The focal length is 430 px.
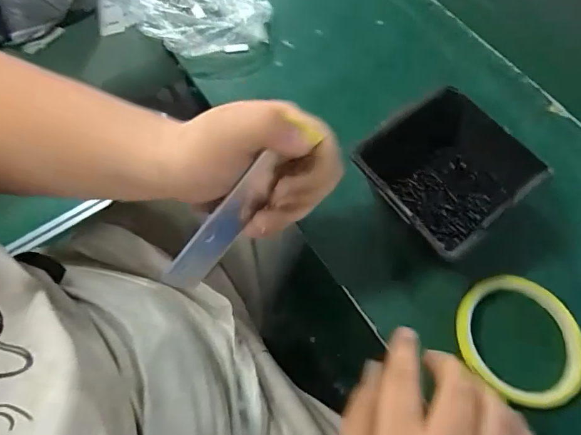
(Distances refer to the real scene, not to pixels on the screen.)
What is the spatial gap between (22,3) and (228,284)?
367mm

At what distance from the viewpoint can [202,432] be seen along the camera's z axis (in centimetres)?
35.3

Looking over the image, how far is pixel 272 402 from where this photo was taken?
1.446 ft

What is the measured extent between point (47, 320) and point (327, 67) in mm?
342

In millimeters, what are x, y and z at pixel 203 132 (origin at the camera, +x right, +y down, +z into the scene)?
(-47, -49, 247)

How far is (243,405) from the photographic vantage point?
0.41m

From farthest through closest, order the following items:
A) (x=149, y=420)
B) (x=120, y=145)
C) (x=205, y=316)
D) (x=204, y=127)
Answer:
(x=205, y=316) > (x=149, y=420) > (x=120, y=145) > (x=204, y=127)

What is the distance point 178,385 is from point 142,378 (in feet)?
0.10

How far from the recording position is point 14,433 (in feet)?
0.80

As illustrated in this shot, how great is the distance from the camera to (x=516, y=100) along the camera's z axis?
412 mm

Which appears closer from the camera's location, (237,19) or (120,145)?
(120,145)

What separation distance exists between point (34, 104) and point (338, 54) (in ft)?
0.97

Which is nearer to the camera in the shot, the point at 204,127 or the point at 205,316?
the point at 204,127

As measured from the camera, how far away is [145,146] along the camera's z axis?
27.5cm

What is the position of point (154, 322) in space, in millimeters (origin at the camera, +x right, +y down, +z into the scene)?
(-107, 83, 379)

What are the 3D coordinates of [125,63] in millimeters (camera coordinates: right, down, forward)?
(-180, -175, 496)

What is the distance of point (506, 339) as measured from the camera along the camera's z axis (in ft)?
1.17

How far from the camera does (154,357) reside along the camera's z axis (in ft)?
1.17

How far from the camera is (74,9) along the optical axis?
51.5cm

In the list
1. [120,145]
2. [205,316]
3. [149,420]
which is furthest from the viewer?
[205,316]

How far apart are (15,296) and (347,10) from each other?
41.4 cm

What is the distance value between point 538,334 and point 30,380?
1.163ft
